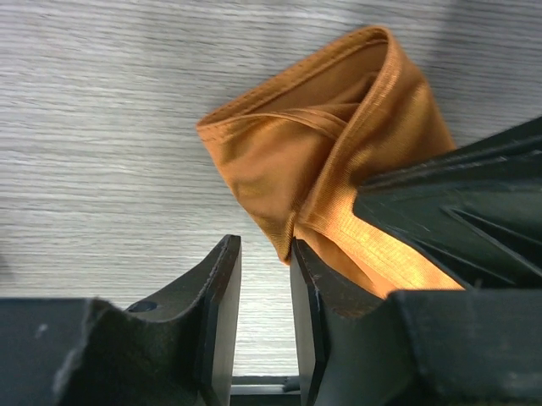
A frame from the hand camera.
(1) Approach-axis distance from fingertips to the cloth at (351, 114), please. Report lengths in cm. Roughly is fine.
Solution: Still 3 centimeters.
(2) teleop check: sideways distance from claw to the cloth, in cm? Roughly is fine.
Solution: 4 centimeters to the right, roughly.
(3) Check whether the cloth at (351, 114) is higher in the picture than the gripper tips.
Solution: Yes.
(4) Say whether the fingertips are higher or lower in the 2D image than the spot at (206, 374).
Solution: The fingertips are higher in the 2D image.
